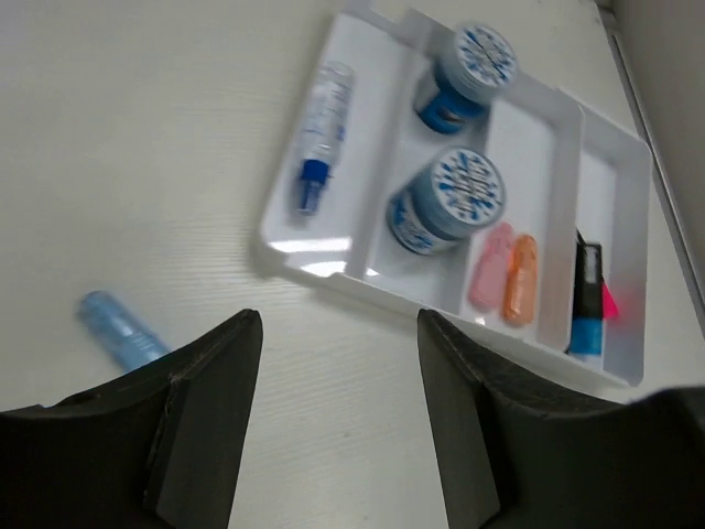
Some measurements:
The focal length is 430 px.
Given that the tray at (344, 247) won't move, must the orange case at (520, 294) go left or right to reach it?
Left
What vertical direction in the picture is the orange case at (520, 294) from the blue cap at (314, 173), up or down?
Down
Going sideways, which direction moves the gripper away from the blue cap at (314, 173): right or left?
Right
